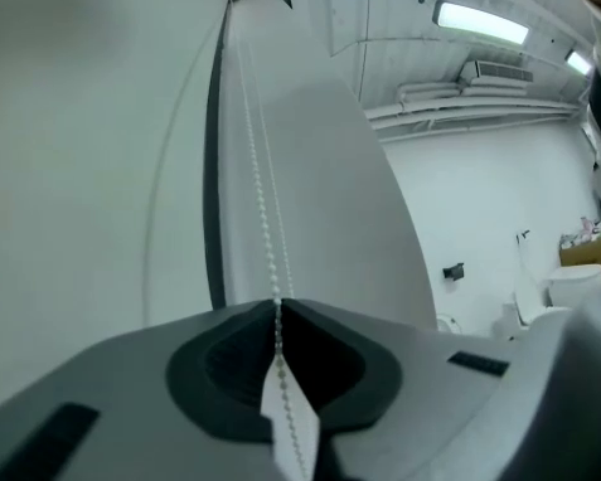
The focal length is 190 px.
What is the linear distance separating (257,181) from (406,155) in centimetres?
222.0

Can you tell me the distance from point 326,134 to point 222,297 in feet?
0.801

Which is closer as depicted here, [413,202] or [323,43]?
[323,43]

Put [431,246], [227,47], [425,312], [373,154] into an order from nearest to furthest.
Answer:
[425,312] < [373,154] < [227,47] < [431,246]

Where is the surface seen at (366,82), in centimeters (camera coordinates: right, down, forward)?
(66.0, -142.4, 137.2)

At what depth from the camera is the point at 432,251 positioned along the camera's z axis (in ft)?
5.535

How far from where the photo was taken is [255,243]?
219mm

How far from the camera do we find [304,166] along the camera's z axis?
0.744ft

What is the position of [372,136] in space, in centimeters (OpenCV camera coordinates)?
(9.8, -13.2, 22.2)

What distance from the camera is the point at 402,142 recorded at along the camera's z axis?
6.197ft

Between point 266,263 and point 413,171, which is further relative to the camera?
point 413,171

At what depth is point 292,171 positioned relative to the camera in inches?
8.97

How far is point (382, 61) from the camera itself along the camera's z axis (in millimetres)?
1169

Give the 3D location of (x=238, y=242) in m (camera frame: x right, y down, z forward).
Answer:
(-0.074, 0.003, 0.222)

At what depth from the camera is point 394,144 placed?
1897 millimetres

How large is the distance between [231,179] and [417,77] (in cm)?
226.4

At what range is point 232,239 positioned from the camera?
0.223 m

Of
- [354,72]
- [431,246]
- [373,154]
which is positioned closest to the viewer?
[373,154]

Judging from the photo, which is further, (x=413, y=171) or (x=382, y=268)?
(x=413, y=171)

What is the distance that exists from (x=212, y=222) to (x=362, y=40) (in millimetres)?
1813

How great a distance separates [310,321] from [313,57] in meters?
0.420

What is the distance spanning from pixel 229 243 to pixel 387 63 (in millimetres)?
2020

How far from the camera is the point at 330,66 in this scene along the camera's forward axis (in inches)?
9.96
